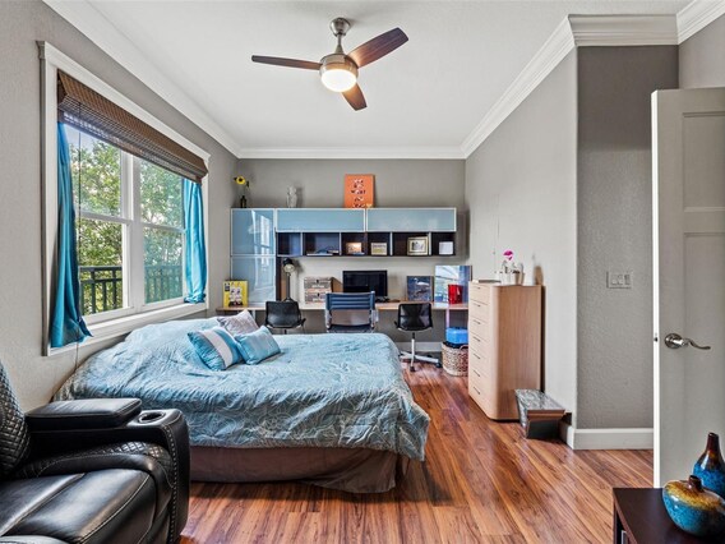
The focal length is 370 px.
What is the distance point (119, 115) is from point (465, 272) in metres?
4.03

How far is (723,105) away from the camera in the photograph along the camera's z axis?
5.23 ft

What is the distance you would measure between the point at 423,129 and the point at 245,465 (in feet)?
12.6

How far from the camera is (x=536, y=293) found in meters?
2.95

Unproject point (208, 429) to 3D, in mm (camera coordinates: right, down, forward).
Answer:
(-844, 866, 2034)

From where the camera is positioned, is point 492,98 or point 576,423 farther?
point 492,98

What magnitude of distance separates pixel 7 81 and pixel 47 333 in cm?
129

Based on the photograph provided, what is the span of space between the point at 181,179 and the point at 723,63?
14.0ft

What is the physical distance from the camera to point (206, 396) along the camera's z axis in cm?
206

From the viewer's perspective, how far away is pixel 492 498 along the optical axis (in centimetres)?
199

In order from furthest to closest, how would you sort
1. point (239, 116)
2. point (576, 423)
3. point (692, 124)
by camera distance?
point (239, 116)
point (576, 423)
point (692, 124)

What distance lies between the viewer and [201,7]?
2.23 metres

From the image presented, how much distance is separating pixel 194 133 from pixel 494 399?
12.4 feet

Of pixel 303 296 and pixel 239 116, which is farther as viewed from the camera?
pixel 303 296

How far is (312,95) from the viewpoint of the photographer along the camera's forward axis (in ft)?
11.1

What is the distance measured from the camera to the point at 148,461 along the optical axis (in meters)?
1.45

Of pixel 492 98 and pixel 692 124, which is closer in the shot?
pixel 692 124

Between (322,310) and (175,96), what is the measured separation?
2.99m

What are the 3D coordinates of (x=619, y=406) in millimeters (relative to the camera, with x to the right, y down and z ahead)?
(1755, 918, 2482)

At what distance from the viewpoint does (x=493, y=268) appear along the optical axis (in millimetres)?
4085

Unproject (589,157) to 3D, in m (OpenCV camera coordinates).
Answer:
(1.53, -0.77, 2.46)

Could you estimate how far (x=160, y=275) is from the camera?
342cm

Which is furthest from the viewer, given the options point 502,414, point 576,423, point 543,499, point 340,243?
point 340,243
